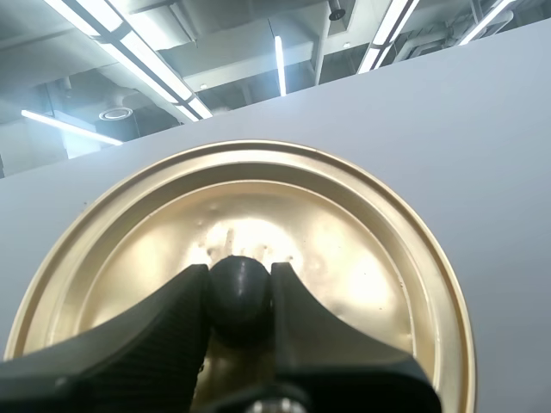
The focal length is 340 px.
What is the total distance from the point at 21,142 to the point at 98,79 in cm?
113.3

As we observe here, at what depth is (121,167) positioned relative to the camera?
449 millimetres

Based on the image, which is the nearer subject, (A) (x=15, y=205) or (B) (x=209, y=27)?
(A) (x=15, y=205)

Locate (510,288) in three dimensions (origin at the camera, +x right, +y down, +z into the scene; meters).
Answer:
(0.306, 0.111, 0.444)

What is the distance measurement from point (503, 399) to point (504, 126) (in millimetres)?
368

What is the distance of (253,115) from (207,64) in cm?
370.6

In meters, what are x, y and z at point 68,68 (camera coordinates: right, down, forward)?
(-1.511, -0.975, 2.347)

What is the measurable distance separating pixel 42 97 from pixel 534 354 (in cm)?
377.1

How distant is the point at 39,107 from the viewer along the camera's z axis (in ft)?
10.115

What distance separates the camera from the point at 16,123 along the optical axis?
3.276m

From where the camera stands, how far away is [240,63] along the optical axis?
377.2cm

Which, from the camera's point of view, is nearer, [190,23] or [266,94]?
[190,23]

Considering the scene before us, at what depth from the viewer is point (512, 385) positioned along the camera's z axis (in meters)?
0.445

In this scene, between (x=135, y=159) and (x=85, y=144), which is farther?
(x=85, y=144)

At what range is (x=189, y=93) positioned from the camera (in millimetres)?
2881

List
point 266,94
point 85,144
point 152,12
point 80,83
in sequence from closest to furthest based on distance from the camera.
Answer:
point 152,12
point 80,83
point 85,144
point 266,94

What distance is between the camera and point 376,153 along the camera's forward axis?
1.464ft

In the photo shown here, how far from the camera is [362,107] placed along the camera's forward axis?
44.7 centimetres

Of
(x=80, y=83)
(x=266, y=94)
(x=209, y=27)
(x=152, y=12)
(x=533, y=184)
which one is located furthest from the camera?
(x=266, y=94)

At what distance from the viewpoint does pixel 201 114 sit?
3314 millimetres

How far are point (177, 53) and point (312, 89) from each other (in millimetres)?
3519

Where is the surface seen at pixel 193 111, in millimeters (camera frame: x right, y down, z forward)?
(-841, -898, 3179)

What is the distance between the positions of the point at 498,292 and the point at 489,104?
0.252m
